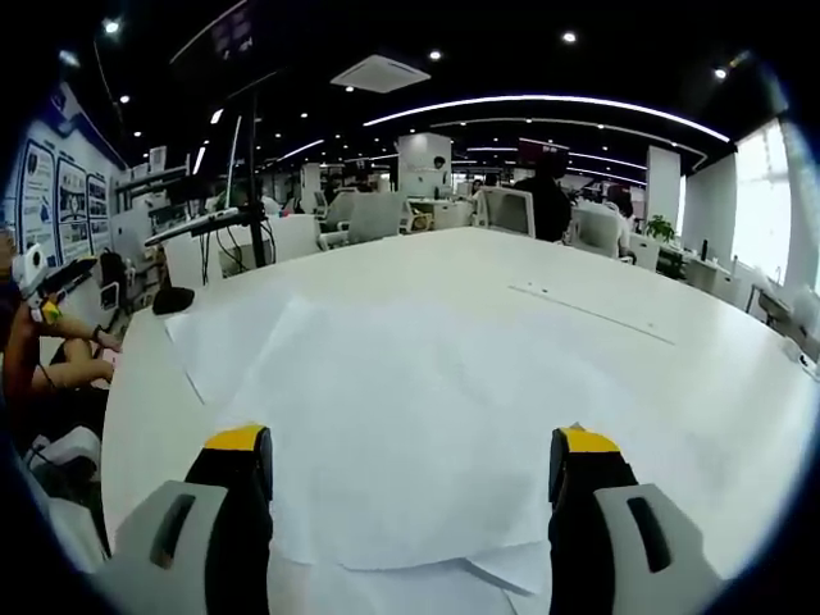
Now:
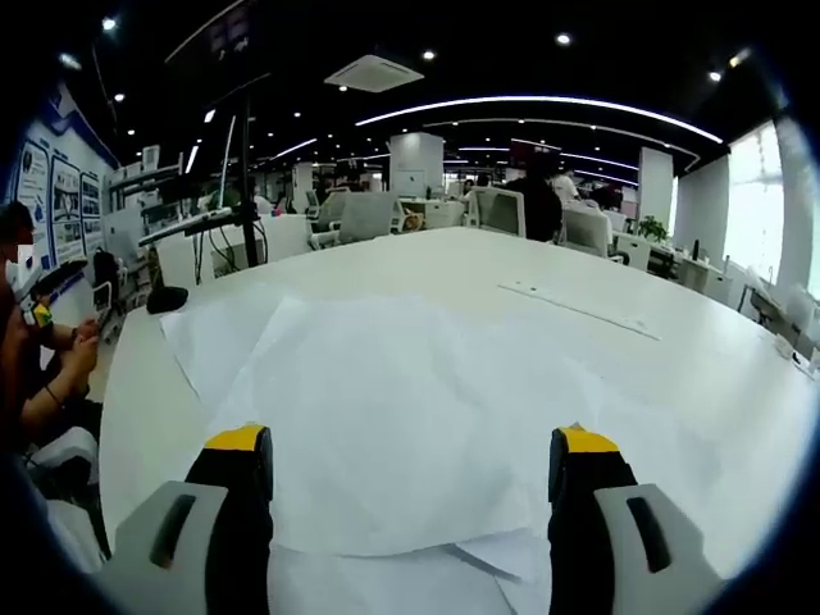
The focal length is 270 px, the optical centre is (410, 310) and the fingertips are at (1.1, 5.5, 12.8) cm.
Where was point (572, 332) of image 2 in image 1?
[583, 334]
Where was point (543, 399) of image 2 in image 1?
[553, 403]
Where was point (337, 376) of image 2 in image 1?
[344, 378]
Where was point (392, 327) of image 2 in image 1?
[401, 329]
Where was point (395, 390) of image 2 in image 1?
[402, 394]
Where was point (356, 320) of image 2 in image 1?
[365, 322]
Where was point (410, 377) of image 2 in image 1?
[418, 381]
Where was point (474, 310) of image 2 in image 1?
[485, 312]
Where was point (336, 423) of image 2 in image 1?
[342, 426]
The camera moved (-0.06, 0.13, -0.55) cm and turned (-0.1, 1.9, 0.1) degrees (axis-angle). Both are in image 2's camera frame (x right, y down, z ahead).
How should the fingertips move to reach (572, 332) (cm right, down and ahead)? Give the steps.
Match in image 1: (583, 334)
Lens distortion: too large to triangulate
Depth ≈ 28.9 cm
Right of the camera ≈ 19.8 cm
Down from the camera ≈ 2.7 cm
From the fingertips = (right, down, depth) − fingertips = (19.8, 2.7, 28.9) − (1.1, 5.5, 12.8) = (18.7, -2.8, 16.1) cm
Between the fingers? no
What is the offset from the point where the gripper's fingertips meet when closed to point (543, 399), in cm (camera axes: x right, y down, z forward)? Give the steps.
Match in image 1: (553, 403)
Lens distortion: too large to triangulate
Depth ≈ 19.1 cm
Right of the camera ≈ 10.8 cm
Down from the camera ≈ 7.1 cm
From the fingertips = (right, down, depth) − fingertips = (10.8, 7.1, 19.1) − (1.1, 5.5, 12.8) = (9.7, 1.6, 6.3) cm
Between the fingers? no
